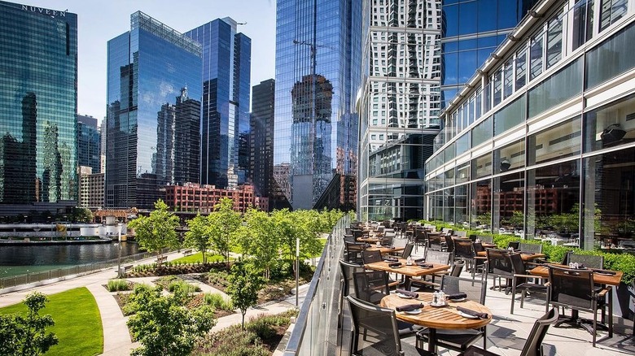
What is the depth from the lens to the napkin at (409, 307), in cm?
399.6
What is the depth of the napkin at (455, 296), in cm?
455.1
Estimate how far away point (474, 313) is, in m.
3.852
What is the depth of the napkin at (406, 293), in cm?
469.5
